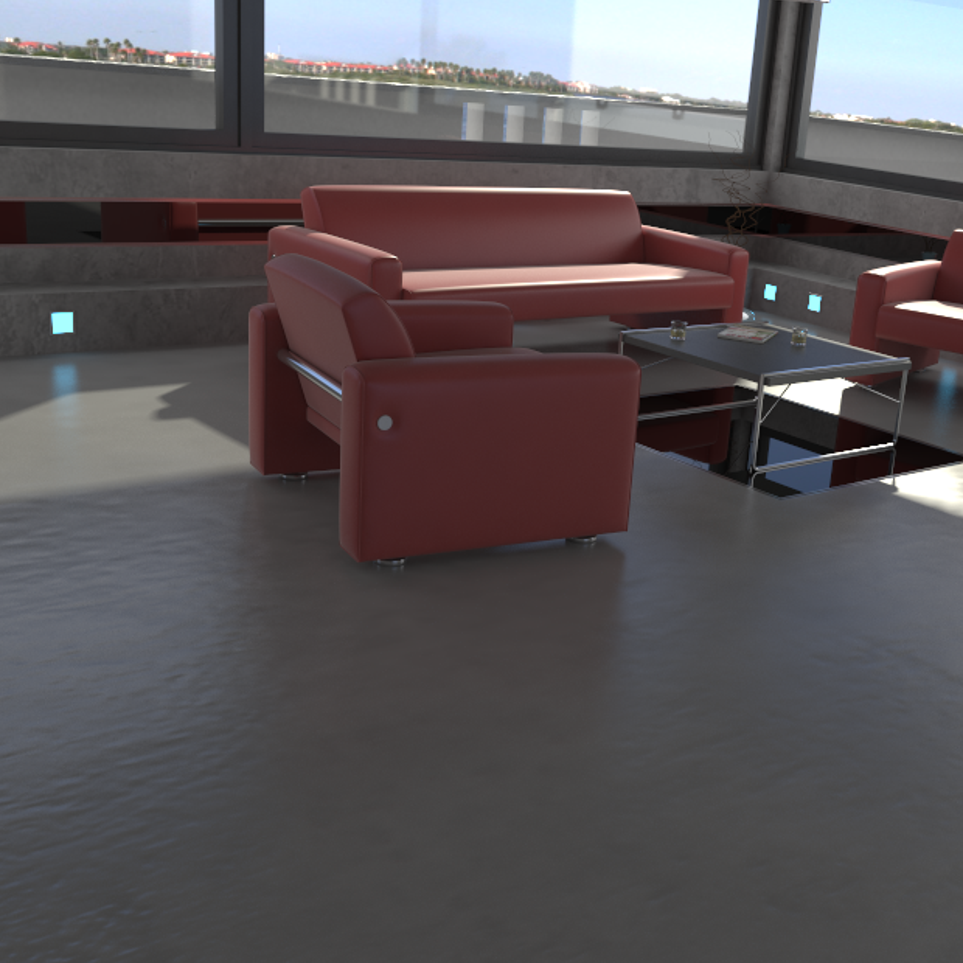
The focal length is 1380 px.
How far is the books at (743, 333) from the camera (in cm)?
681.0
